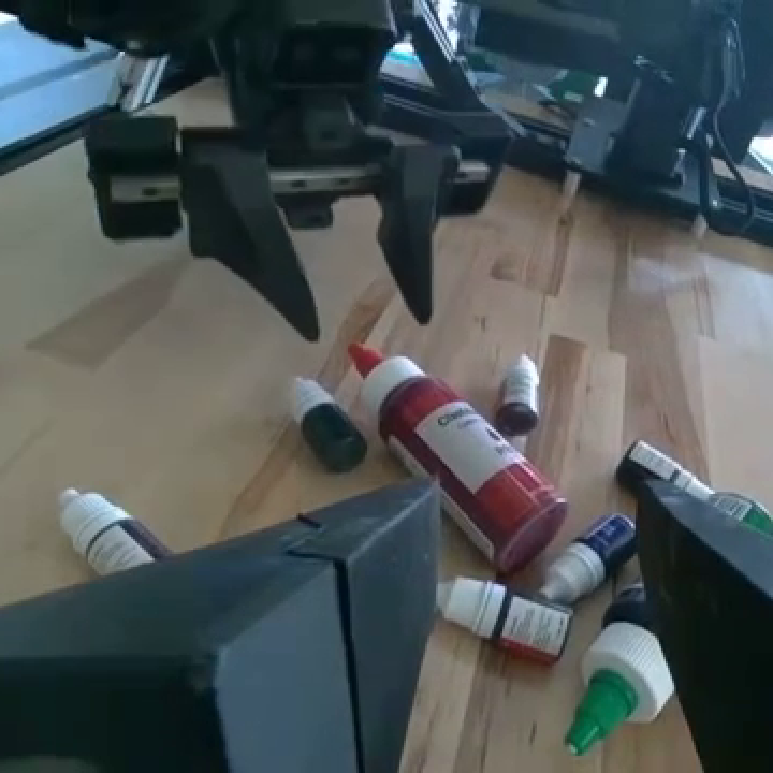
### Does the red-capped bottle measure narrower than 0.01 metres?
no

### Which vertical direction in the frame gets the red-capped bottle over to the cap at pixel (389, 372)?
up

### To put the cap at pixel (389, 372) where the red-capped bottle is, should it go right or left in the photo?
right

